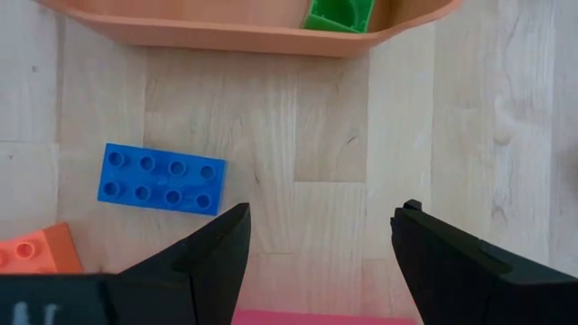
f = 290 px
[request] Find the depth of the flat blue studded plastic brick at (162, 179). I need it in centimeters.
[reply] 15.5 cm
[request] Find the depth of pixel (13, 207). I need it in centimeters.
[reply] 16.5 cm
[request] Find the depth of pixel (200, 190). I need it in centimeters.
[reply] 15.9 cm
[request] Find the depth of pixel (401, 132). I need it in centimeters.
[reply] 19.5 cm
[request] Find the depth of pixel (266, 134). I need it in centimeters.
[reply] 18.4 cm
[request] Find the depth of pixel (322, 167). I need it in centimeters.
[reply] 18.8 cm
